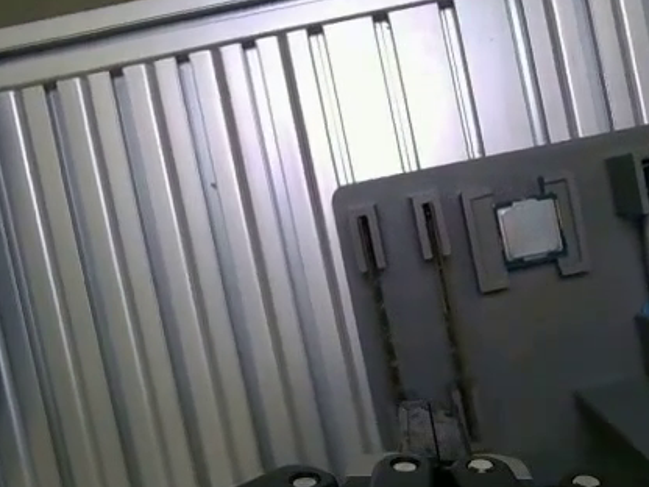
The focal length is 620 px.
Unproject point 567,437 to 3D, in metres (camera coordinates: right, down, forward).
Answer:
(0.142, 0.114, 0.349)

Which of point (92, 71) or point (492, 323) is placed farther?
point (92, 71)

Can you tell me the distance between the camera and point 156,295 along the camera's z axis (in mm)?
374

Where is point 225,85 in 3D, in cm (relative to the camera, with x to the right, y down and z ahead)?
(-5.8, -9.3, 36.7)

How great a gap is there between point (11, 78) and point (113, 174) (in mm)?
82

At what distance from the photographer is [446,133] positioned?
0.355m

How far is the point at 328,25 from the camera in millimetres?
359

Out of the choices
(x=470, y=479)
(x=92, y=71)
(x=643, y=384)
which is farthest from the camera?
(x=92, y=71)

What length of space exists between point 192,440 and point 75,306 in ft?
0.344

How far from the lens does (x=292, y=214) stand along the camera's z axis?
36.6cm

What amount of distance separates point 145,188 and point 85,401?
13.2cm

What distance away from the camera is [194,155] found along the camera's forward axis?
0.370 meters

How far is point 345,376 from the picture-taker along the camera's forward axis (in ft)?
1.201

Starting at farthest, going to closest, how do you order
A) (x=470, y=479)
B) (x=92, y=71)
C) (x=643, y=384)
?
(x=92, y=71) > (x=643, y=384) > (x=470, y=479)

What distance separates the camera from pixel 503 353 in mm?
351

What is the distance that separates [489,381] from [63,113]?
0.969 feet

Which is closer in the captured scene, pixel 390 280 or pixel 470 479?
pixel 470 479

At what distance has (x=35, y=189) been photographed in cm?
37.9

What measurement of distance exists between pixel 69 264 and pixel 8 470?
0.418 feet

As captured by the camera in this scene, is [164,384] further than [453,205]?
Yes

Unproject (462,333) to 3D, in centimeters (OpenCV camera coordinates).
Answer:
(8.0, 5.2, 35.2)

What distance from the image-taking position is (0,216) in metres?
0.380

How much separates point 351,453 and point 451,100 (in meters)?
0.215
